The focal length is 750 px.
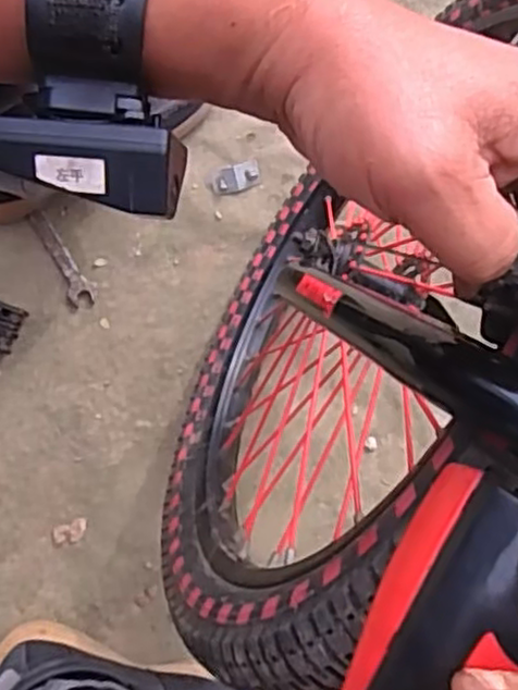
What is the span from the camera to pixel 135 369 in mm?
746

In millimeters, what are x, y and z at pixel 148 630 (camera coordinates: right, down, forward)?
(-100, 254, 736)

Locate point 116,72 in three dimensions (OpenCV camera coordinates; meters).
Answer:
(-0.046, -0.089, 0.234)

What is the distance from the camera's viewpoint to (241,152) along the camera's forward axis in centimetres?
76.0

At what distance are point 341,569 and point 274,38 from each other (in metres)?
0.224

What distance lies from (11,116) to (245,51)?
0.083 metres

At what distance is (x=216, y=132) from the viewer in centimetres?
75.6

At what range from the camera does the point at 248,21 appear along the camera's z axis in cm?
21.8

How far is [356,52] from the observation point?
0.211 meters

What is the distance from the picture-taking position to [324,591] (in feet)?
1.111

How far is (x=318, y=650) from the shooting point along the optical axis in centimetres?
34.0

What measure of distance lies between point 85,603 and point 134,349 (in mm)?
235

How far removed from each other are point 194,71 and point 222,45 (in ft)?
0.052

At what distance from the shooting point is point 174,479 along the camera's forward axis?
61.4 centimetres

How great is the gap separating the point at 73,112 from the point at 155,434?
1.744ft

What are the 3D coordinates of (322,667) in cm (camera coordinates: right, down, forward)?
(2.8, 13.4, 34.4)

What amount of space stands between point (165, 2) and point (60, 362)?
561 mm

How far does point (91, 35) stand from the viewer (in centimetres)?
21.6
